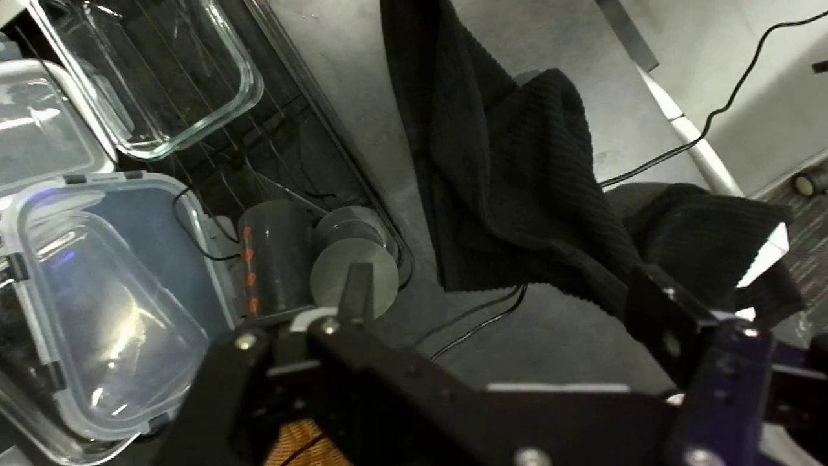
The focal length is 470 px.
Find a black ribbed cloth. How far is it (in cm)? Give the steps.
Pixel: (527, 227)
Opposite edges: (470, 290), (584, 110)
Apparent size = √((584 − 470)² + (290 − 110)²) = 213 px
Actual size ≈ 20.4 cm
Depth = focal length × actual size / apparent size = 470 × 20.4 / 213 = 45.0 cm
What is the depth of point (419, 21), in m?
0.442
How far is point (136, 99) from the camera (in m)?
0.435
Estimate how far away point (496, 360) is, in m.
0.521
